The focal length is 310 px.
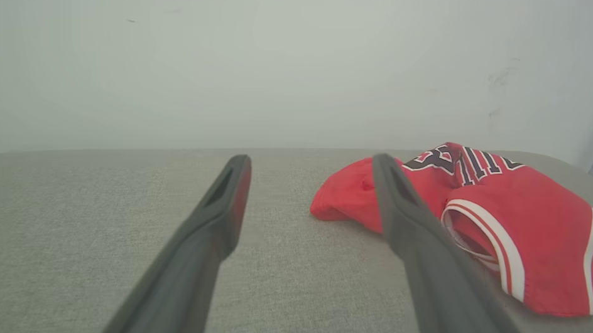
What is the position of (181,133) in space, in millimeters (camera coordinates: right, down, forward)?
(-241, -71, 663)

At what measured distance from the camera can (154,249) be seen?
289 millimetres

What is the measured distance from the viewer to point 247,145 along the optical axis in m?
0.701

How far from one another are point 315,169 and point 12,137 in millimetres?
604

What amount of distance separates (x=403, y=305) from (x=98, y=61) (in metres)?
0.632

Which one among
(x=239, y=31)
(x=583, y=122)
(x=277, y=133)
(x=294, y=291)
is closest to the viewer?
(x=294, y=291)

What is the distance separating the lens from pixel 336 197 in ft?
1.039

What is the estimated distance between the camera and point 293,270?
0.910 feet

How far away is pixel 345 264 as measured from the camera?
287 millimetres

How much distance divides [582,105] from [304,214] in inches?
39.64

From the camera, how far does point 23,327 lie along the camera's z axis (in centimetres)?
22.2

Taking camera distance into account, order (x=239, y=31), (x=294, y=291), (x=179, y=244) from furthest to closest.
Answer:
(x=239, y=31), (x=294, y=291), (x=179, y=244)

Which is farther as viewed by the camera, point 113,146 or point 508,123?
point 508,123

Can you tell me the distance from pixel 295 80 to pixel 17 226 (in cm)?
49.2

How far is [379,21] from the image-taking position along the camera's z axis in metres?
0.611

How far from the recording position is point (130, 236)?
301 mm

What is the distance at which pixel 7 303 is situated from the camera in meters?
0.235

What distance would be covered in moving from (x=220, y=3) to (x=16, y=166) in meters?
0.398

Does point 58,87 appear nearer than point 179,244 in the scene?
No

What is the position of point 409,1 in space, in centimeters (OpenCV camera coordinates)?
(23.6, -34.8, 60.0)

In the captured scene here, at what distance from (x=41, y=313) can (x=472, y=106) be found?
866 mm

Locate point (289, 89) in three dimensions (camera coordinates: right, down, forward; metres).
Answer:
(-0.016, -0.167, 0.653)
